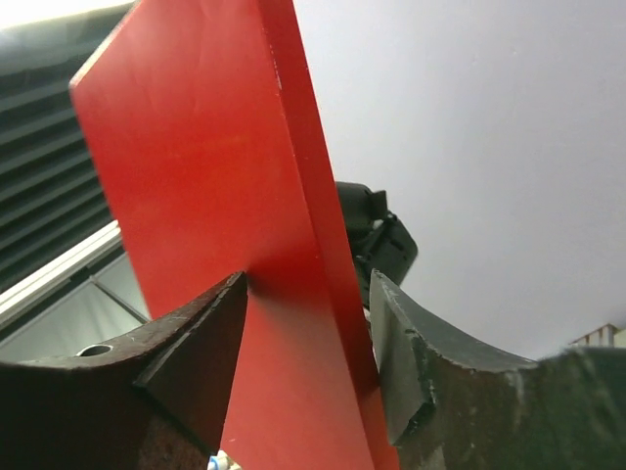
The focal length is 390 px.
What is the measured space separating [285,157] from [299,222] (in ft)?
0.066

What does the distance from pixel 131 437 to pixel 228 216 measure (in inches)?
3.67

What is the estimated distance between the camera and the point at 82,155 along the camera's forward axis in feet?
7.759

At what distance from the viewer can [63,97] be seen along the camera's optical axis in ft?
6.824

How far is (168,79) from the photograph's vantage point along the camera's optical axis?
146 mm

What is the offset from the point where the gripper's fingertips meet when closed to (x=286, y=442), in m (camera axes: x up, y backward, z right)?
(-0.079, -0.029, -0.011)

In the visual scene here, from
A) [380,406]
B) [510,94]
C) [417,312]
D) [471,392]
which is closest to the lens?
[471,392]

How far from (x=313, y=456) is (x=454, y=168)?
1.899 ft

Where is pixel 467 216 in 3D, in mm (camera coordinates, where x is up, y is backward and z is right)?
(29, -690, 264)

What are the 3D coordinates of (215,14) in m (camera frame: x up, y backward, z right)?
(0.065, -0.113, -0.031)

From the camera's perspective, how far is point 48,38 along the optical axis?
184.4 cm

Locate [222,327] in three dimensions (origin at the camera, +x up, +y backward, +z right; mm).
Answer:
(-28, -113, -29)

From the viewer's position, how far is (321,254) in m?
0.116

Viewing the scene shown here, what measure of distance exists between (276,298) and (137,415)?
0.258ft

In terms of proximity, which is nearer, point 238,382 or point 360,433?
point 360,433

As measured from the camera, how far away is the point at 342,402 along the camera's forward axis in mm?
132

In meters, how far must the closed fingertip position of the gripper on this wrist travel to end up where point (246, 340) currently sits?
0.045

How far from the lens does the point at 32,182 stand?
2.180 metres

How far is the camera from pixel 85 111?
0.760ft

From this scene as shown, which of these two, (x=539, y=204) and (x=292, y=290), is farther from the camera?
(x=539, y=204)

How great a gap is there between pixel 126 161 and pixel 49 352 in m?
2.927

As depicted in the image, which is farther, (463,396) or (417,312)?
(417,312)

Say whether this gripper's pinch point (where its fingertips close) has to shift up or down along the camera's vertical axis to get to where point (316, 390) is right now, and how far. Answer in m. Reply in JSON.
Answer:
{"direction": "down", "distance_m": 0.040}

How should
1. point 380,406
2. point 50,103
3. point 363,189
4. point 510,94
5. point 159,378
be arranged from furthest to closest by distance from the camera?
point 50,103 → point 510,94 → point 363,189 → point 380,406 → point 159,378

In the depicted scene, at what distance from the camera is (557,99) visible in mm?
520

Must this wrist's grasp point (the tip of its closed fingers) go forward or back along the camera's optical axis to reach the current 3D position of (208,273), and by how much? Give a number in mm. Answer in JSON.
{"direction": "forward", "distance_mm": 30}

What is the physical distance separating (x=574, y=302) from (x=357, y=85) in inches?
21.24
